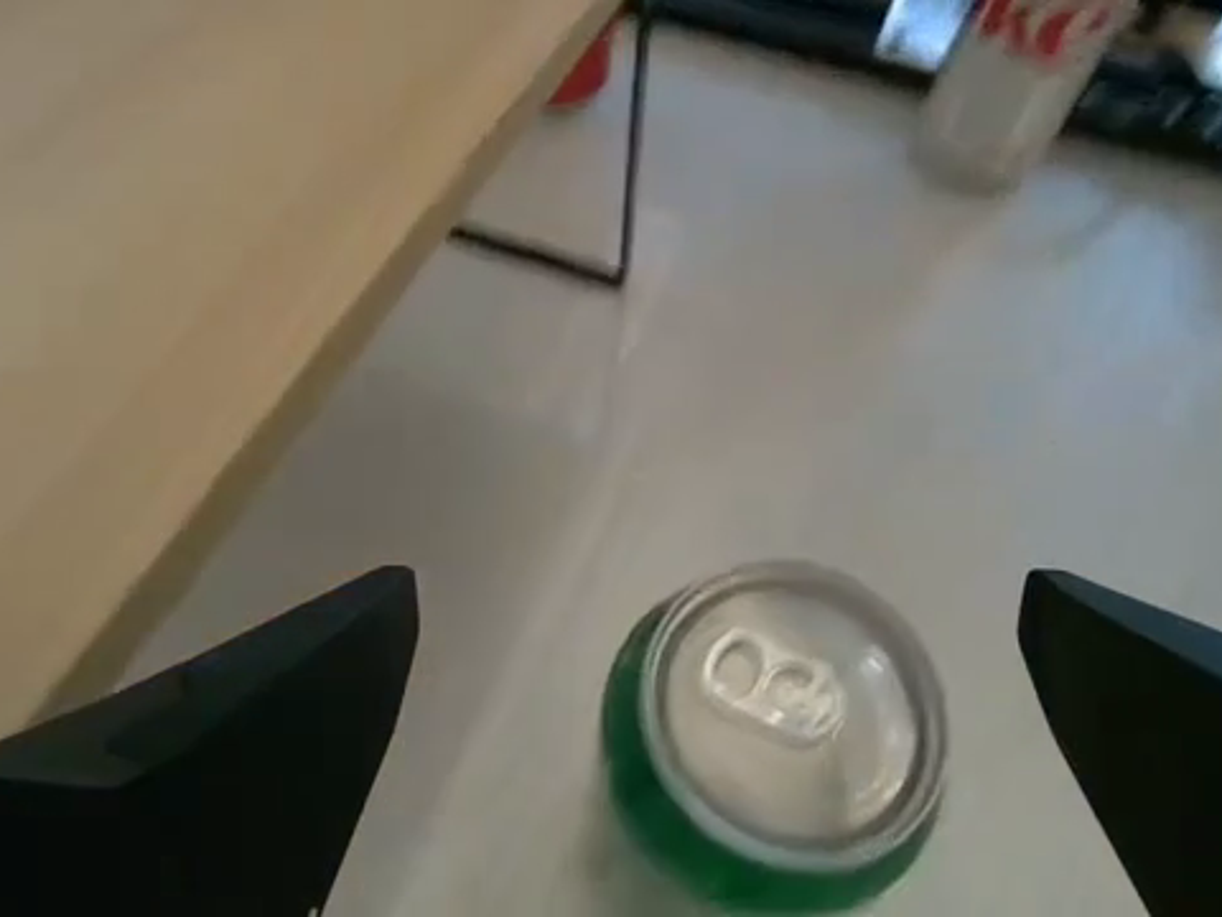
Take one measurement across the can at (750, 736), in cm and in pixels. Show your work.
Actual span ≈ 6.2 cm
Endpoints: (602, 736), (945, 736)
Apparent span = 945 - 602 = 343 px
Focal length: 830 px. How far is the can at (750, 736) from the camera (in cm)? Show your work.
Depth = focal length · actual span / apparent span = 830 · 6.2 / 343 = 15.0 cm
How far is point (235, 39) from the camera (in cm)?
21.3
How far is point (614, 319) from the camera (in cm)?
36.2
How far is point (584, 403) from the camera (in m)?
0.336
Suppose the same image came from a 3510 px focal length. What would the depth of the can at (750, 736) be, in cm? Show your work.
Depth = focal length · actual span / apparent span = 3510 · 6.2 / 343 = 63.4 cm
